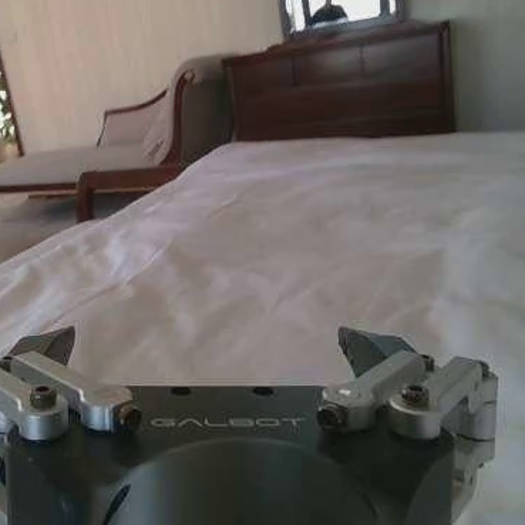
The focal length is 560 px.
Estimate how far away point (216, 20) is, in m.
3.544
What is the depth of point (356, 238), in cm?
75.6
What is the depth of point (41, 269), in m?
0.896
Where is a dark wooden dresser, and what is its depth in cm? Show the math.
Location: (376, 81)
Edges: (231, 91), (450, 76)
Size in pixels = sqrt((450 - 231)^2 + (91 - 76)^2) = 220 px
Physical size ≈ 110.7 cm
Distance = focal length * physical size / size in pixels = 560 * 110.7 / 220 = 281.8 cm
